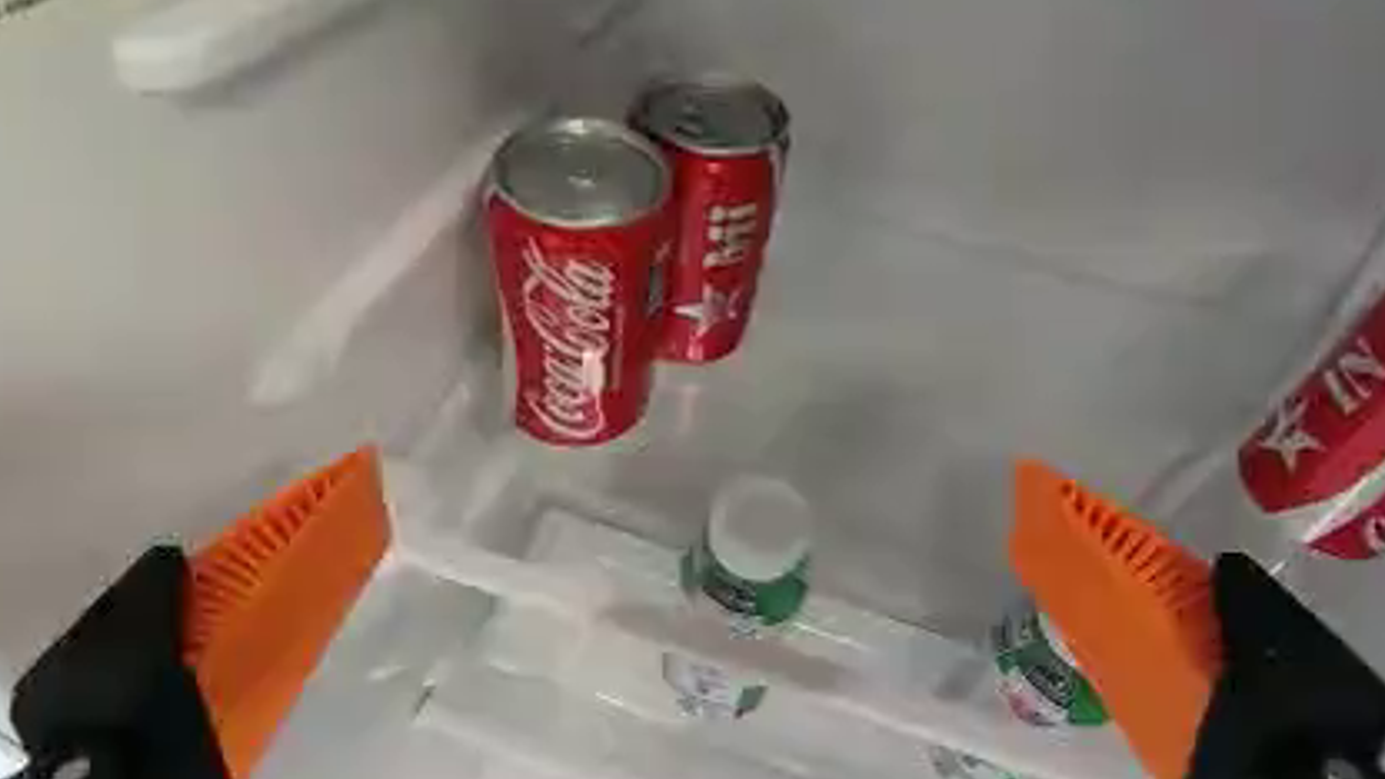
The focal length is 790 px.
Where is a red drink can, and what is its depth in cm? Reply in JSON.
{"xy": [577, 191], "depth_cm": 23.3}
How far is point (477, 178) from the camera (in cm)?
26.3
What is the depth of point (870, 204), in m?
0.439
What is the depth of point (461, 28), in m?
0.236
